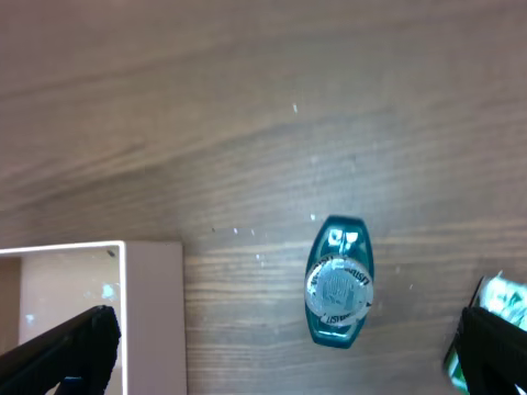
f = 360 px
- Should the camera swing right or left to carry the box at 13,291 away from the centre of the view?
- right
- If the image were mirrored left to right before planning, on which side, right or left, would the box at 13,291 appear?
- right
